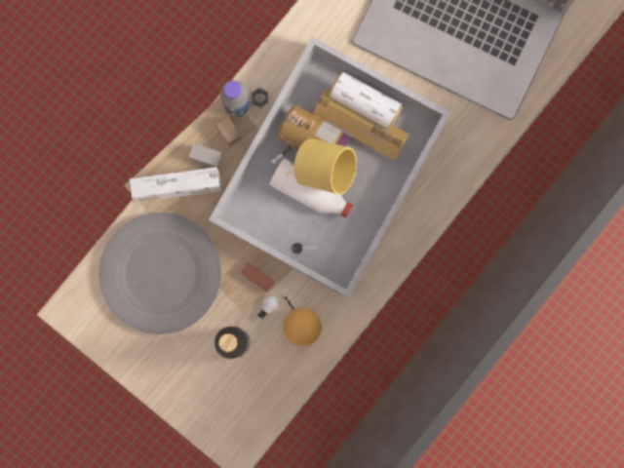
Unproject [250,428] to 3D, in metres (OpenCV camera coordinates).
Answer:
(-0.118, 0.372, 2.556)

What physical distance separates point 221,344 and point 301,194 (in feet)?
1.181

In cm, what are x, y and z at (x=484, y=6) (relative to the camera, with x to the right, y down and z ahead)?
(33.6, -44.4, 260.8)

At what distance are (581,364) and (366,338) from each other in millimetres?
542

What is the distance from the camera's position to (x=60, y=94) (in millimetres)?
3385

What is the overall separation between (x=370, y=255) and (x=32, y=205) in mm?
1186

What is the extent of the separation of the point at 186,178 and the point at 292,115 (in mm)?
234

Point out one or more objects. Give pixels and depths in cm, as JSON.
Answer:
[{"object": "bottle", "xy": [232, 342], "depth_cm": 233.8}]

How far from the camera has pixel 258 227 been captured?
8.470 feet

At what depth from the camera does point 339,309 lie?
2.575 m

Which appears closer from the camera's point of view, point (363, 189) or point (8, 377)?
point (363, 189)

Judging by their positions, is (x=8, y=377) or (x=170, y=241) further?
(x=8, y=377)

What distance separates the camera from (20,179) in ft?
11.048

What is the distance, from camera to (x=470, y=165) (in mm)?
2598

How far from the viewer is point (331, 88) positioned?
2603 mm

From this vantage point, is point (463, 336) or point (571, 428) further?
point (571, 428)

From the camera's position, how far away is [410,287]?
3353 millimetres

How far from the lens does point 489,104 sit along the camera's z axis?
102.15 inches
